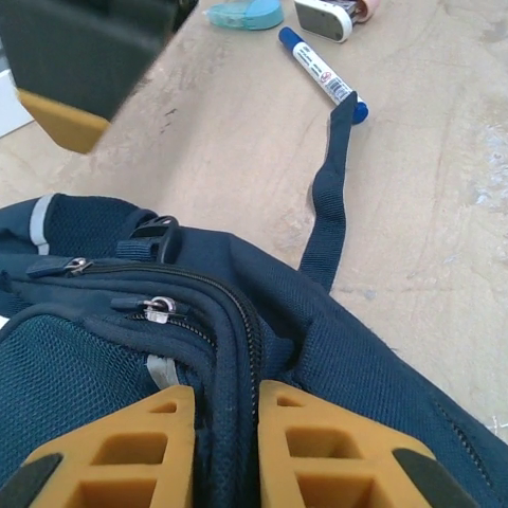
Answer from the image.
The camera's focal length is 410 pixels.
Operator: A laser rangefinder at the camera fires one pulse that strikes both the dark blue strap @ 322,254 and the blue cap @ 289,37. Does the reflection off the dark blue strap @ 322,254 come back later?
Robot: no
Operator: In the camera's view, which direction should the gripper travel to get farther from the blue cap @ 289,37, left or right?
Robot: left
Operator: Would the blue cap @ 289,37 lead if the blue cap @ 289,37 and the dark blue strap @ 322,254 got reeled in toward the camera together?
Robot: no
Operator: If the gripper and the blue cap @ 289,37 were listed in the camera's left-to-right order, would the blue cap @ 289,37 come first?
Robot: no
